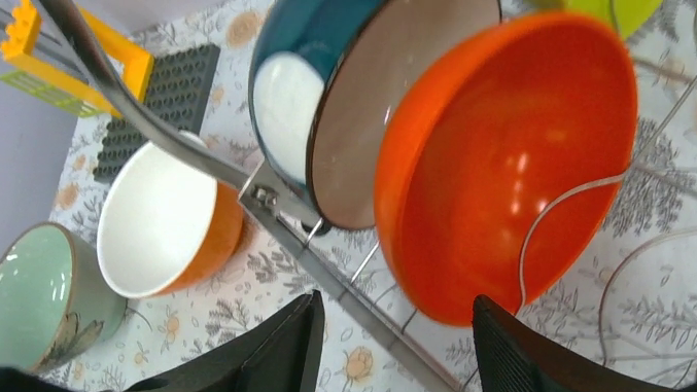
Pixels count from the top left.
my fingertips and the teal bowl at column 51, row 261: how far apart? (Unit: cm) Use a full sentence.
Measured from the fingertips, the teal bowl at column 51, row 261 is 35.0 centimeters away.
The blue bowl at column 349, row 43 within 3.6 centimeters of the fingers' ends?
No.
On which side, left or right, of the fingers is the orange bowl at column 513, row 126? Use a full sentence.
To bring the tool in line with the orange bowl at column 513, row 126, nudge it right.
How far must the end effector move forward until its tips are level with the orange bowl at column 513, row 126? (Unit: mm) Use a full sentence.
The remaining forward travel before the fingers are even with the orange bowl at column 513, row 126 is 59 millimeters.
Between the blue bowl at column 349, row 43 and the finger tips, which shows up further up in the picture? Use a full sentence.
The blue bowl at column 349, row 43 is further up in the picture.
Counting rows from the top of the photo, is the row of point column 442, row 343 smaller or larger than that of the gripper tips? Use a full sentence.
The row number is larger for point column 442, row 343.
